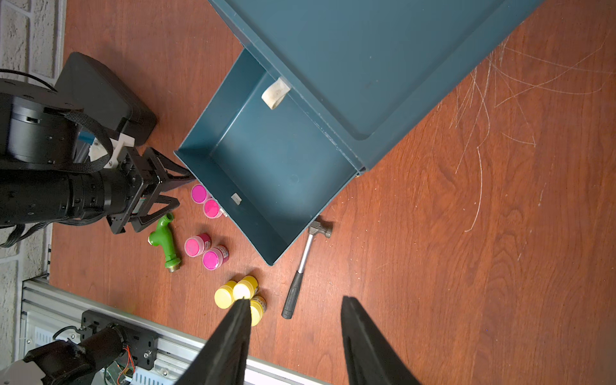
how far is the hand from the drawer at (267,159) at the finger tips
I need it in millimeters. about 265 mm
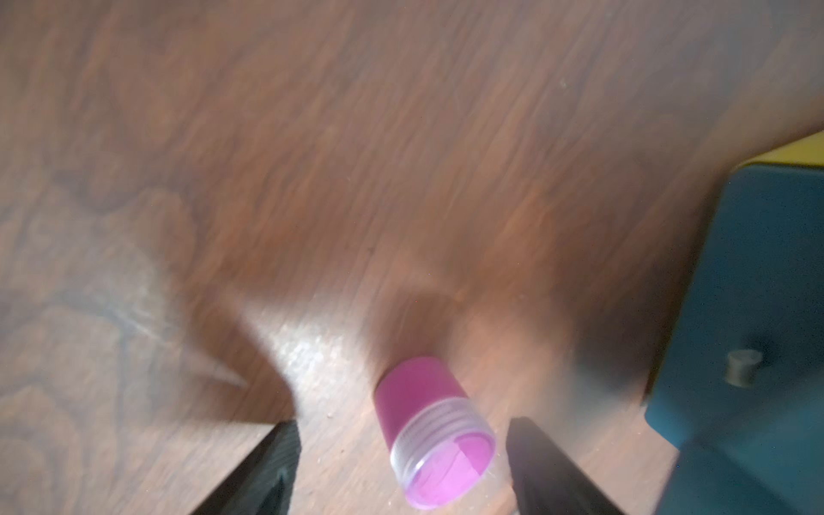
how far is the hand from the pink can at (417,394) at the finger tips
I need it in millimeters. about 11 mm
